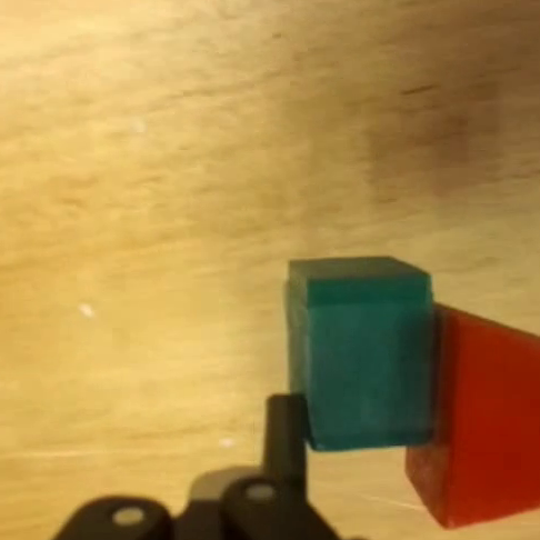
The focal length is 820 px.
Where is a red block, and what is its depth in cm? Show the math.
Pixel: (512, 459)
Edges: (494, 518), (534, 335)
Size in the image = √((534 - 494)² + (518 - 335)²) = 187 px
Actual size ≈ 3.6 cm
Distance from the camera = focal length × actual size / size in the image = 820 × 3.6 / 187 = 15.8 cm
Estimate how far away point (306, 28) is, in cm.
25.6
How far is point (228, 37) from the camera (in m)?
0.258
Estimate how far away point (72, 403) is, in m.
0.328
